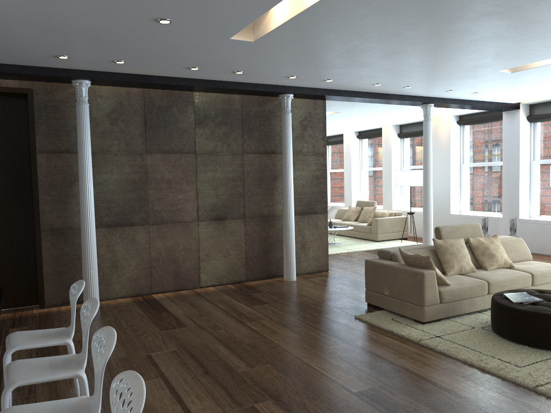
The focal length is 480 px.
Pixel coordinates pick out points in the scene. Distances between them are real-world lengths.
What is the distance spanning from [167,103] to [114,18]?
2.74 m

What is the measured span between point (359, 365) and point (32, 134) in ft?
15.8

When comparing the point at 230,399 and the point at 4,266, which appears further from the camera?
the point at 4,266

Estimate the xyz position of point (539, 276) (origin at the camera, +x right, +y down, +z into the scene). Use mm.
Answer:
(3270, 863, 5913)

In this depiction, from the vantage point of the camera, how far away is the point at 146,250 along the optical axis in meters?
6.73

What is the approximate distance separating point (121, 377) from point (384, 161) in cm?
1210

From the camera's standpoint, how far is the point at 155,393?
3630mm

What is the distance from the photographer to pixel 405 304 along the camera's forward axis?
17.3ft

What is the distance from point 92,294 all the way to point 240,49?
11.8 ft

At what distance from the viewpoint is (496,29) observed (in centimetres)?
459

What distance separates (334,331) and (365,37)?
302cm

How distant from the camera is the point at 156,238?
679 cm

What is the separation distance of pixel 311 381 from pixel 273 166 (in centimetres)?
432

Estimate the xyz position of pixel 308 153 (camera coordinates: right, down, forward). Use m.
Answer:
(0.55, -0.88, 7.88)

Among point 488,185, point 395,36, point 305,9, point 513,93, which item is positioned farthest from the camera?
point 488,185

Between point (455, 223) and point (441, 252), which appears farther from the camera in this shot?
point (455, 223)

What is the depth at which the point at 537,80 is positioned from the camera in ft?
23.6

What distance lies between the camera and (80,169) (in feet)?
19.8

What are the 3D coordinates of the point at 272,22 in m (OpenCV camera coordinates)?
(-0.03, -1.72, 4.45)

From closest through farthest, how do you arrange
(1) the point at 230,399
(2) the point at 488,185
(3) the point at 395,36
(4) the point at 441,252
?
(1) the point at 230,399 < (3) the point at 395,36 < (4) the point at 441,252 < (2) the point at 488,185

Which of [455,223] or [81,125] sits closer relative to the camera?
[81,125]

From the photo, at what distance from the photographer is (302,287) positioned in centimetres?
699

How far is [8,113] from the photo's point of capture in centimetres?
608
